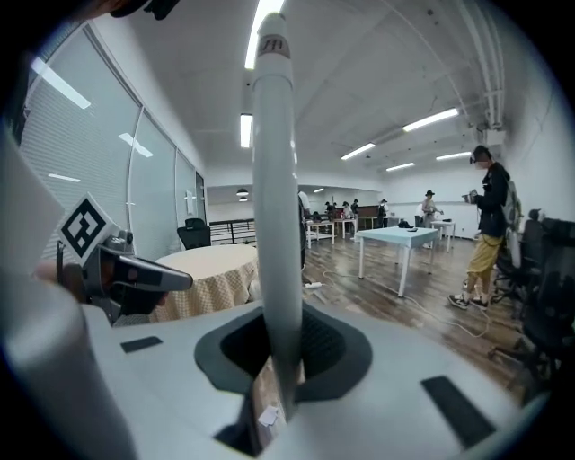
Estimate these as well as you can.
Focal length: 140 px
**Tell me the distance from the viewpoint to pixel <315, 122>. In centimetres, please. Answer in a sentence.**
Pixel <315, 122> is at a depth of 296.2 cm.

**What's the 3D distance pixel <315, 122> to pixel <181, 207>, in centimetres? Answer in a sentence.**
The estimated distance from pixel <181, 207> to pixel <315, 122> is 371.6 cm.

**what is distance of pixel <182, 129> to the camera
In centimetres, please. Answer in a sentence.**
In this image, the depth of pixel <182, 129> is roughly 184.2 cm.

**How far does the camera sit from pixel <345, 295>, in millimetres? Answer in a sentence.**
From the viewpoint of this photo, pixel <345, 295> is 1566 mm away.

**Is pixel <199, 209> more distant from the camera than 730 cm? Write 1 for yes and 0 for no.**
0

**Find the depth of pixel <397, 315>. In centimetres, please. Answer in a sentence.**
Pixel <397, 315> lies at roughly 102.5 cm from the camera.

